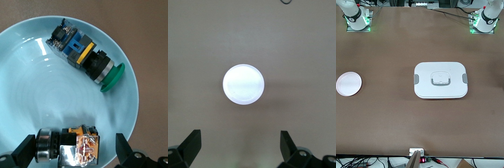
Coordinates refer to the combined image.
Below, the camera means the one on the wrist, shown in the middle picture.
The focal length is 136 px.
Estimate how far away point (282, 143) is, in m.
0.142
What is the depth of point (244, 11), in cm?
57.3
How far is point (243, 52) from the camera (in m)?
0.602
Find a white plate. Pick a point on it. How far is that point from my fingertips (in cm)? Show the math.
Where the fingertips would meet: pixel (241, 133), depth ~ 16.4 cm
White plate: pixel (243, 84), depth ~ 62.3 cm
Ahead = object depth - fingertip depth = 62.3 - 16.4 = 45.9 cm
Right of the fingertips ~ -2.1 cm
Down from the fingertips ~ -6.0 cm
Distance = sqrt(ahead**2 + right**2 + down**2) = sqrt(45.9**2 + (-2.1)**2 + (-6.0)**2) = 46.3 cm
